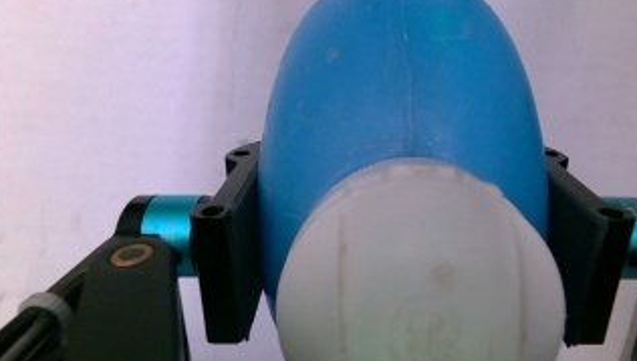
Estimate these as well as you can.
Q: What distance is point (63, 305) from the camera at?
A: 7.1 centimeters.
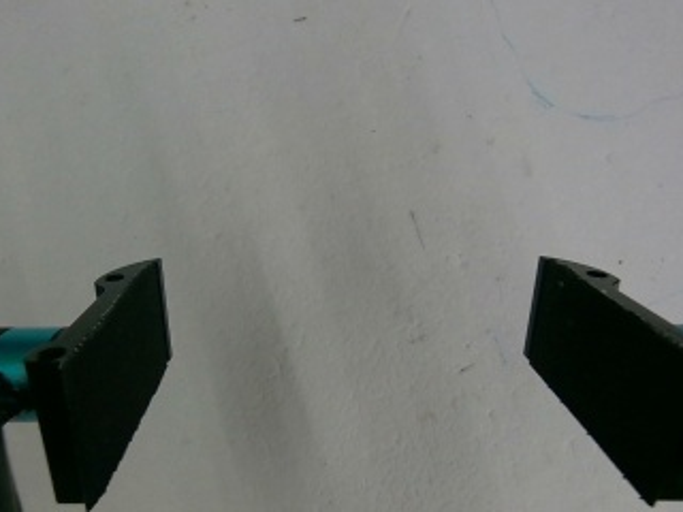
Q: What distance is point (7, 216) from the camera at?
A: 14.7 centimeters.
